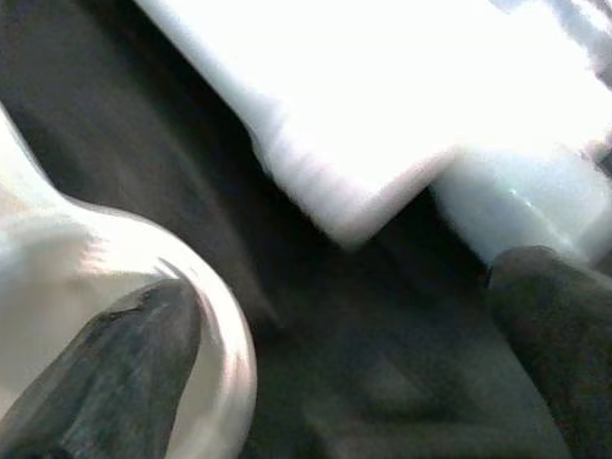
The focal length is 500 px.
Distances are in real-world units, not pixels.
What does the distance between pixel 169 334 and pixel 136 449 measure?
0.02 meters

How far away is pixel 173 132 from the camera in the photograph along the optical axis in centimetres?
14.3

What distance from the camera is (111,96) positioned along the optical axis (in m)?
0.14

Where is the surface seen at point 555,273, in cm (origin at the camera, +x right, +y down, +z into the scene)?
(4.2, 0.7, 8.4)

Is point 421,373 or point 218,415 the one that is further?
point 421,373

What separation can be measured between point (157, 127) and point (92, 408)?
0.318ft

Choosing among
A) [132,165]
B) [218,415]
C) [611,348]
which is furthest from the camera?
[132,165]

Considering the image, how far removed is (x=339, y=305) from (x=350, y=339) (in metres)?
0.01

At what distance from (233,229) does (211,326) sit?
41mm

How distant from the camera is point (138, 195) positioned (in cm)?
13.3

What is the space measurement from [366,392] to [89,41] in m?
0.13

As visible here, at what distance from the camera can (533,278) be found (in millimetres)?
87

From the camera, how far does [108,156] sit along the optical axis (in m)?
0.13

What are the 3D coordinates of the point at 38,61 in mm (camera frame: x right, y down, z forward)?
(-73, -46, 135)

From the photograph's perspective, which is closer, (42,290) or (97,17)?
(42,290)

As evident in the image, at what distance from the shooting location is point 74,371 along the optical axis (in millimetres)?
63

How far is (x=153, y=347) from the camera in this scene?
7.7 centimetres

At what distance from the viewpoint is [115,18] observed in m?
0.15

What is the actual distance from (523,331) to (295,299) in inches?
2.54

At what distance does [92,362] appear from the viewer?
2.55 inches

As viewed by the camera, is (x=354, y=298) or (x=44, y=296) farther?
(x=354, y=298)

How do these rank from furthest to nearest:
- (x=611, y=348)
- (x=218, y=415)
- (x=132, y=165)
(x=132, y=165) > (x=218, y=415) > (x=611, y=348)

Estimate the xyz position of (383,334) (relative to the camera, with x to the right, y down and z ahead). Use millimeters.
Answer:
(23, 31, 147)
